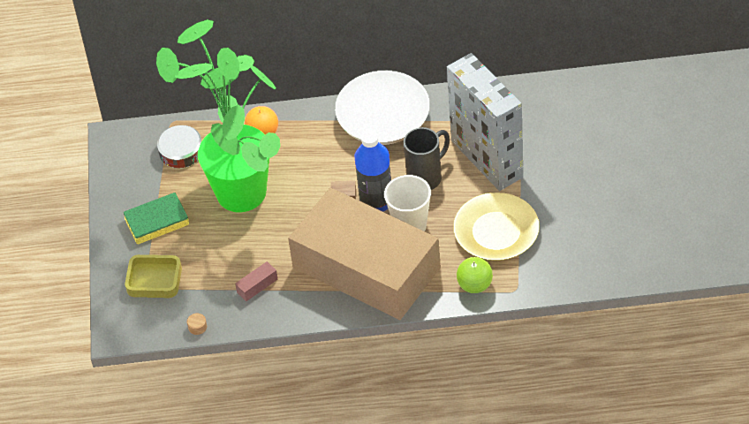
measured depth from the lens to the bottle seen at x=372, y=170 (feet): 13
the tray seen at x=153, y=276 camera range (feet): 13
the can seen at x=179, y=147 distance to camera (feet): 14
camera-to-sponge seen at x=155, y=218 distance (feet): 13
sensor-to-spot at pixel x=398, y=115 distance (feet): 14
